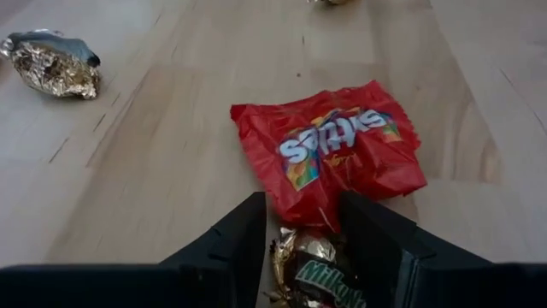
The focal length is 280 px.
<question>Relative to the gripper, how far over to the left or right is the flat red packet at (333,149)? No need to be exact. Reply in plain English.</question>
<answer>Approximately 11 millimeters to the right.</answer>
<question>From what the wrist cam shows, up or down to be dead-on the flat red packet at (333,149)? Reply in plain English.</question>
<answer>Move the hand up.</answer>
